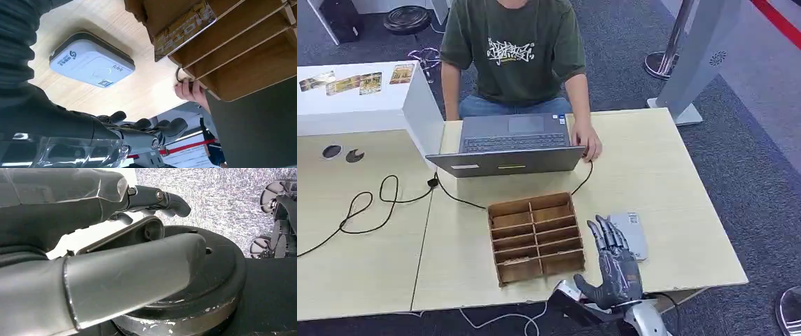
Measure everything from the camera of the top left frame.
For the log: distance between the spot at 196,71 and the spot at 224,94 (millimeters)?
About 58 millimeters, straight-line.
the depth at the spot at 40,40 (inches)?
8.9 inches from the camera.
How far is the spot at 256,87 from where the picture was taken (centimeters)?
20.2 centimeters, roughly.
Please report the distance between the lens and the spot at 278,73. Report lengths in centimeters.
The depth is 19.1 centimeters.
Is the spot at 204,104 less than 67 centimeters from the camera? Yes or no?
Yes.
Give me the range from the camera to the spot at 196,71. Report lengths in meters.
Estimated at 0.202 meters.
